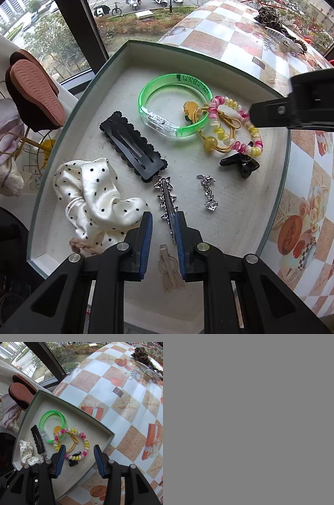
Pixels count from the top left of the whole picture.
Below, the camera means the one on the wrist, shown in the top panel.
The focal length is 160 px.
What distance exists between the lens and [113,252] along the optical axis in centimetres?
6.7

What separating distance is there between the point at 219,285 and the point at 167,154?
0.398 feet

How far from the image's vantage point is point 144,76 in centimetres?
17.1

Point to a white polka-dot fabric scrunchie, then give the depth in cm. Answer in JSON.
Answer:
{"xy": [96, 195], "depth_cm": 10.2}

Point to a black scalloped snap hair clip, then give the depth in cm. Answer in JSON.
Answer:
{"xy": [132, 147], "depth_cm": 14.9}

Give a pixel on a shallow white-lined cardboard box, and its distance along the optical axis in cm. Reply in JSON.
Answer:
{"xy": [121, 77], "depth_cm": 17.2}

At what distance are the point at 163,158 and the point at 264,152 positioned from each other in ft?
0.372

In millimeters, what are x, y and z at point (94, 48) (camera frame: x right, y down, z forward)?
(-285, -481, 457)

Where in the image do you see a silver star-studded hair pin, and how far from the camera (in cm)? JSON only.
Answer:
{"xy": [166, 198], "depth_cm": 13.8}

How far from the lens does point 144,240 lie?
8.0 cm

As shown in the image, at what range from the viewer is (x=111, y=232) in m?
0.111

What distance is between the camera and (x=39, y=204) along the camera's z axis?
11.9 centimetres

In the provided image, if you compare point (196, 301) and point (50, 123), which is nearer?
point (196, 301)

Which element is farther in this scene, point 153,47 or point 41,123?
point 41,123

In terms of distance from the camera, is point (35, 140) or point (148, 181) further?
point (35, 140)

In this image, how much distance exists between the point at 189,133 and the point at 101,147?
3.52 inches

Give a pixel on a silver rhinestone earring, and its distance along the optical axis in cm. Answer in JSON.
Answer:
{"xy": [207, 191], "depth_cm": 14.5}

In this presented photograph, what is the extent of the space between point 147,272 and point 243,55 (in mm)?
326

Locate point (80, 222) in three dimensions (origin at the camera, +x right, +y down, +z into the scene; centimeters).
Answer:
(-6.9, 4.4, 10.8)

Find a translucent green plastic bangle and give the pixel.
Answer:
(157, 90)

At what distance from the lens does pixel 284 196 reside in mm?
151

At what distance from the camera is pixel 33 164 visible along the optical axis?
0.566 metres

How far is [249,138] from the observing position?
0.513 feet
